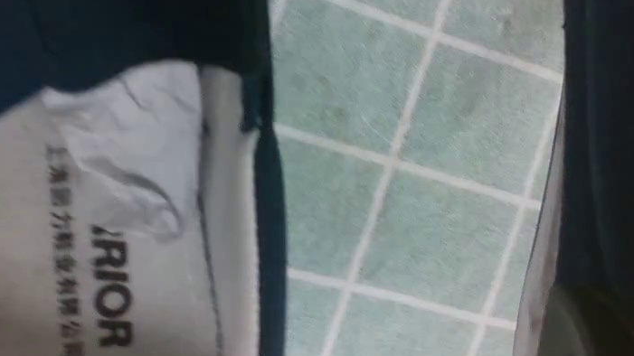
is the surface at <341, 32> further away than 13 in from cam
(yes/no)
no
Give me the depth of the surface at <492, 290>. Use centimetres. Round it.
27 cm from the camera.
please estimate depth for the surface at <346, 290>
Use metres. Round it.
About 0.25 m.
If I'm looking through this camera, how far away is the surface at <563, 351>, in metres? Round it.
Approximately 0.10 m.
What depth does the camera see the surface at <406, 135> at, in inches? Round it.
The camera is 10 in from the surface at <406, 135>.
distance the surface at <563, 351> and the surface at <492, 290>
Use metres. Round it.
It's about 0.17 m.
